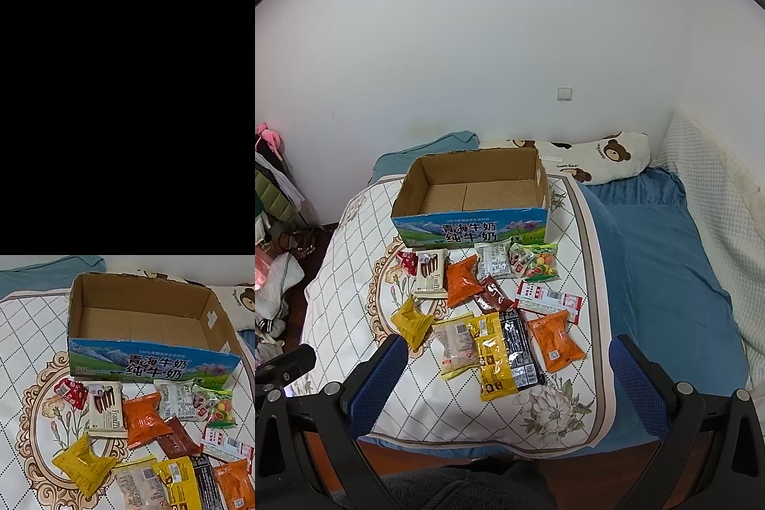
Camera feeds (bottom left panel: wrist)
closer one (pixel (22,281), pixel (46,317)): pixel (46,317)
depth reading for pixel (205,420) (centimeters): 48.4
depth at pixel (99,500) (centimeters): 38.8
